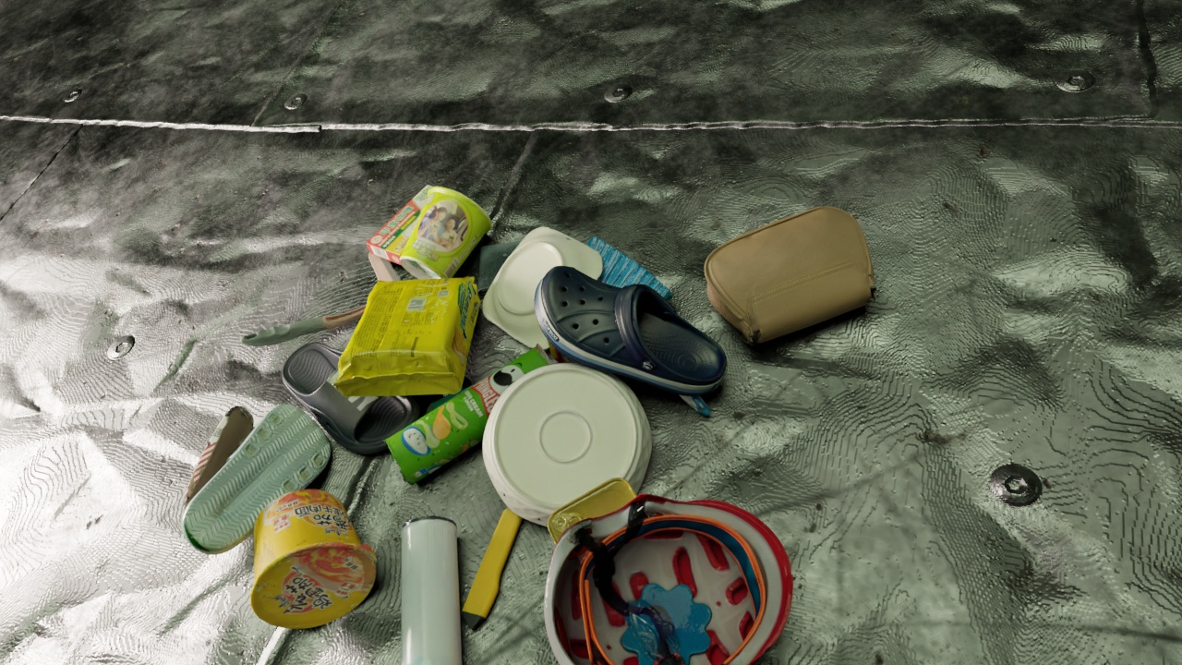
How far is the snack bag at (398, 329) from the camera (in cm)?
114.7
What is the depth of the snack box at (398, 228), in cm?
136.6
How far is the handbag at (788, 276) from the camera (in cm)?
107.8
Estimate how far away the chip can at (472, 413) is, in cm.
109.0
